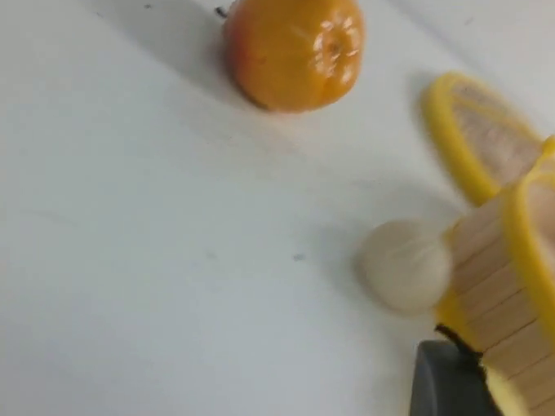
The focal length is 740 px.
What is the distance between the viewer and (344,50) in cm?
41.9

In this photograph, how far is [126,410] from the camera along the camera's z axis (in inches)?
9.67

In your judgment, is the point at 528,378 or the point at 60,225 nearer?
the point at 60,225

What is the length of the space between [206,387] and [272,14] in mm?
210

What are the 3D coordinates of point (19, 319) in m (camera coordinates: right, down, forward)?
(-0.084, 0.036, 0.237)

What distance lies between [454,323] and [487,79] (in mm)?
455

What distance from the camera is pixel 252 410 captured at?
0.286m

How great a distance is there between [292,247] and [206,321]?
8.9 centimetres

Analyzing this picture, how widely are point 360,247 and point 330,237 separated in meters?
0.026

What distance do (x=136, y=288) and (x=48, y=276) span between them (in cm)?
3.7

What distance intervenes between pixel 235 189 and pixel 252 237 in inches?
1.18

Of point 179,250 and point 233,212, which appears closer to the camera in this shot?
point 179,250

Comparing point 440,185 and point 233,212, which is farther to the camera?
point 440,185

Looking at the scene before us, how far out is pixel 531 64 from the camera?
80.1cm

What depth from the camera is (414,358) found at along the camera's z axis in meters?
0.392

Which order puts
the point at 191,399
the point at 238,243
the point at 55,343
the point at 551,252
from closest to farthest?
the point at 55,343, the point at 191,399, the point at 238,243, the point at 551,252

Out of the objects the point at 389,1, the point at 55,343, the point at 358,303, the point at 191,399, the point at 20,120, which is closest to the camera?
the point at 55,343

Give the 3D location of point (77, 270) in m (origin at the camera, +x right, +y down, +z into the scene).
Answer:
(-0.073, 0.023, 0.267)

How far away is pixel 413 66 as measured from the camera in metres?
0.703

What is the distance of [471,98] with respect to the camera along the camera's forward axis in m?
0.659

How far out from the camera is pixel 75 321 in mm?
252

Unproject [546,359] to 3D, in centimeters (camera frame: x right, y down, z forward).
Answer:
(13.8, 7.8, 38.5)

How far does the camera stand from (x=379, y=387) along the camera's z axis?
0.356 metres
